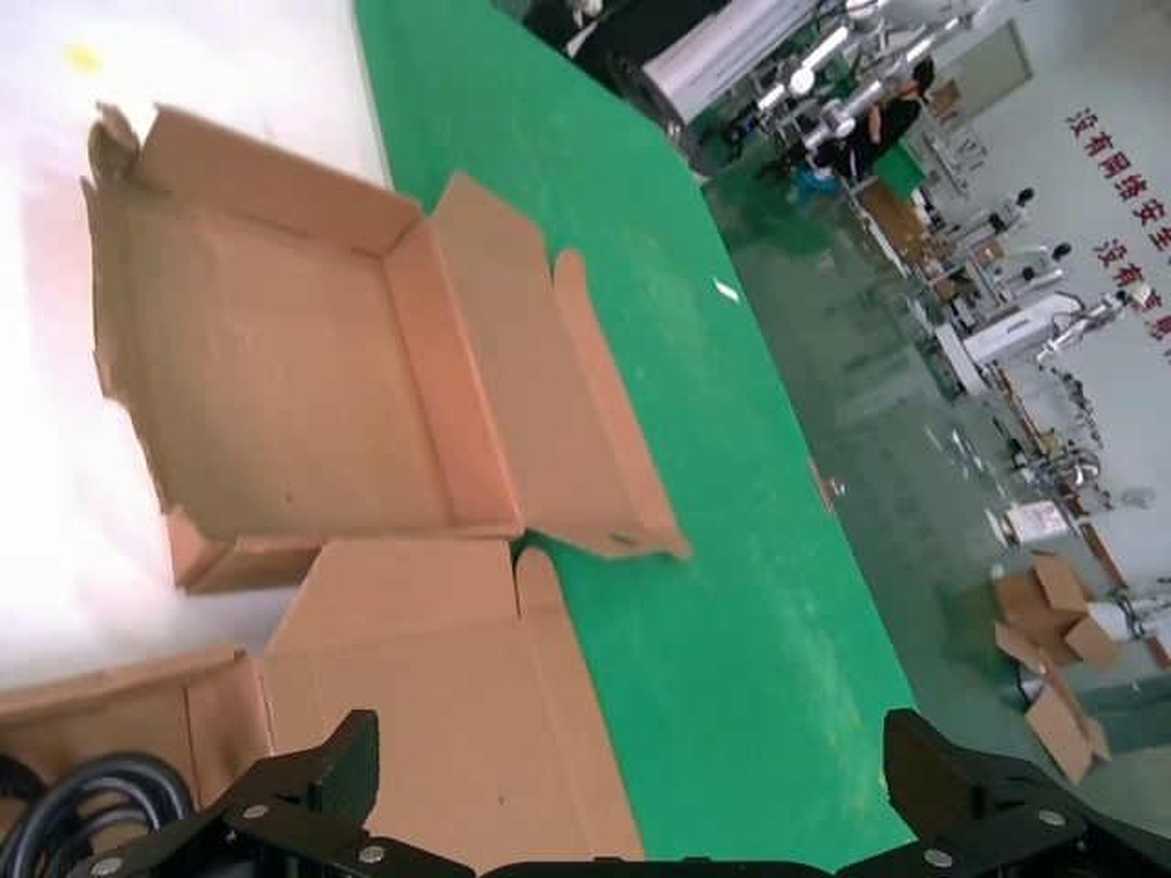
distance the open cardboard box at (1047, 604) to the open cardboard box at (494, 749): 3427 mm
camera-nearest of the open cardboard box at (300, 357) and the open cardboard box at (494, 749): the open cardboard box at (494, 749)
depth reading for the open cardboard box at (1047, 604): 3069 mm
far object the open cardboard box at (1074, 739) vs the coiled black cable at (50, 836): the open cardboard box
